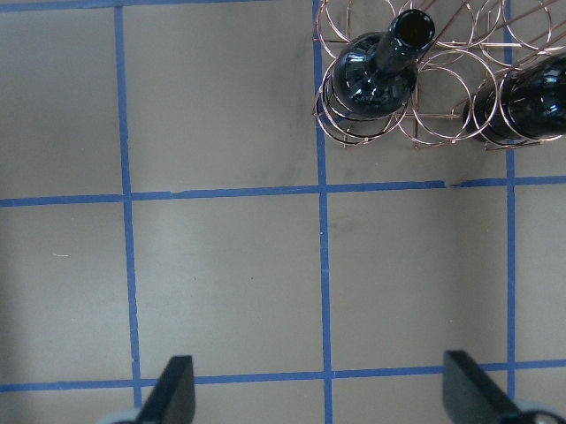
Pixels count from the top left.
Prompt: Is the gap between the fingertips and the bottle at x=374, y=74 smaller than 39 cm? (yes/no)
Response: Yes

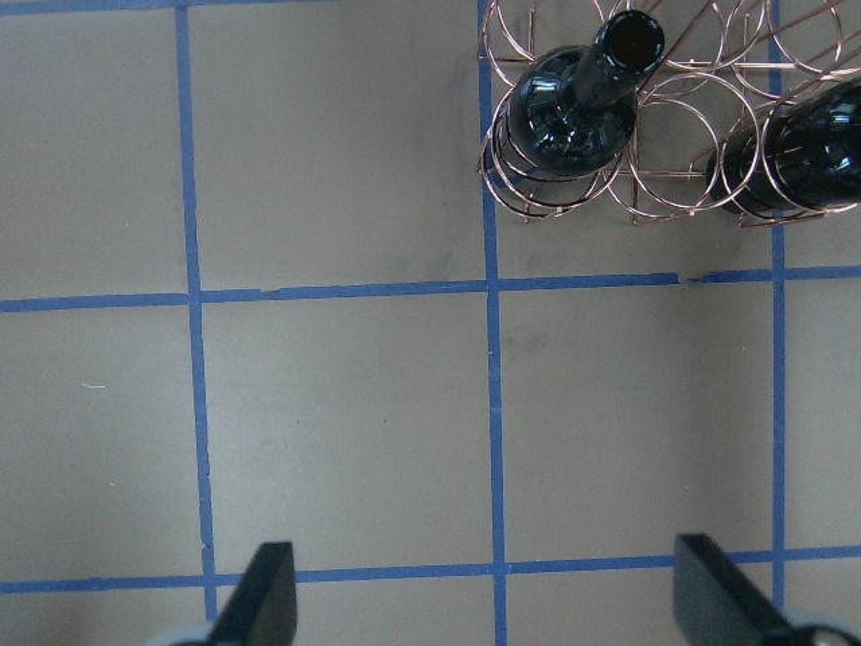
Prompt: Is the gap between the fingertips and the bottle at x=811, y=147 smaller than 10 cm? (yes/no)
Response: No

